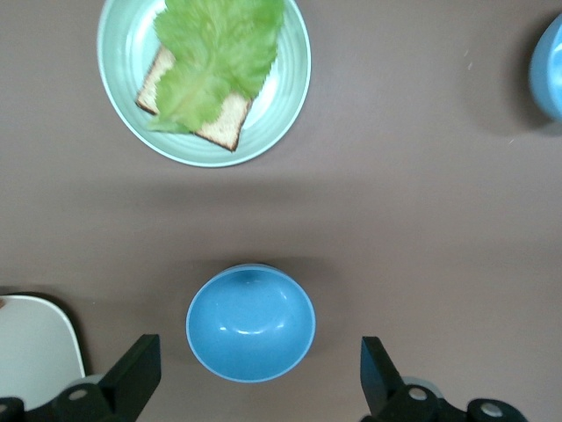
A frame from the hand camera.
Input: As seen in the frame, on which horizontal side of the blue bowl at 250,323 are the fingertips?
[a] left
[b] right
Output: b
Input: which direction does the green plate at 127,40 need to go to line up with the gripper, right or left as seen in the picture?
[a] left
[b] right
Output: b
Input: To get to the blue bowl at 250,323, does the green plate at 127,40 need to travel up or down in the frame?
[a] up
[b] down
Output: b
